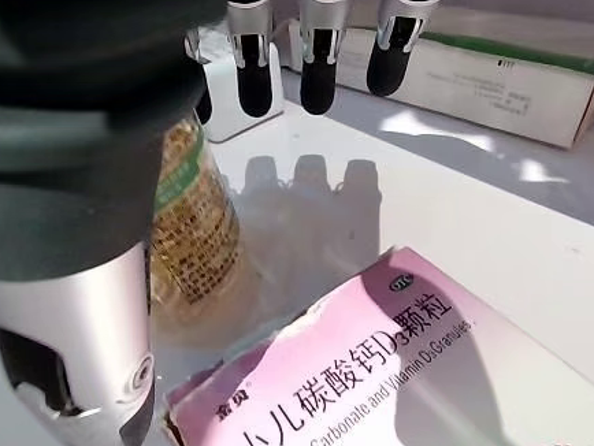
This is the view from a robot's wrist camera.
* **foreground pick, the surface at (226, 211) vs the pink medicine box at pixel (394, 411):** pink medicine box at pixel (394, 411)
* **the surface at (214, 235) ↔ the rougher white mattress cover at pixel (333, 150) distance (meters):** Not in the image.
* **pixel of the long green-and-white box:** (520, 70)
